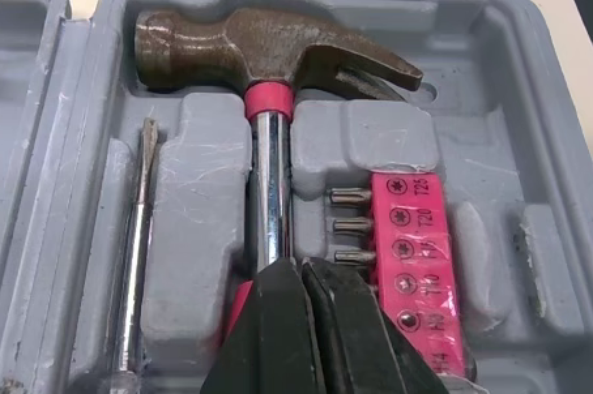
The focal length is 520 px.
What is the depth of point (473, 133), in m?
0.132
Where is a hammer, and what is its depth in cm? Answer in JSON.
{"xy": [267, 59], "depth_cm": 13.0}
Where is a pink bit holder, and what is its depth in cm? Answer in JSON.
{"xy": [410, 274], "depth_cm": 10.7}
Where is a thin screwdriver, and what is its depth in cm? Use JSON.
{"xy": [136, 248], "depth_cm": 11.0}
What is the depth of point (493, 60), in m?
0.141
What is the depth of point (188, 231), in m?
0.111
